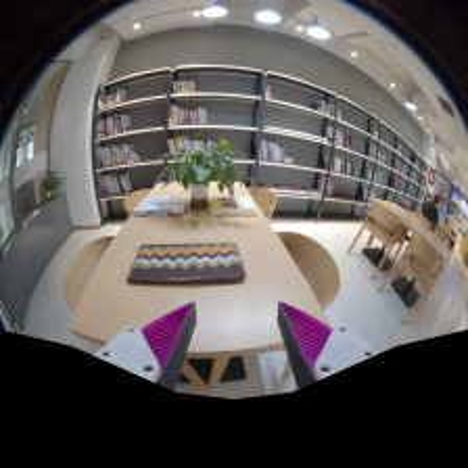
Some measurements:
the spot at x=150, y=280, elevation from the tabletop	0.7 in
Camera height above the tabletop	15.1 in
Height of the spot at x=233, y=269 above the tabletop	0.8 in
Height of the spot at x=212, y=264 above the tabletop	0.7 in
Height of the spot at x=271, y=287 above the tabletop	0.0 in
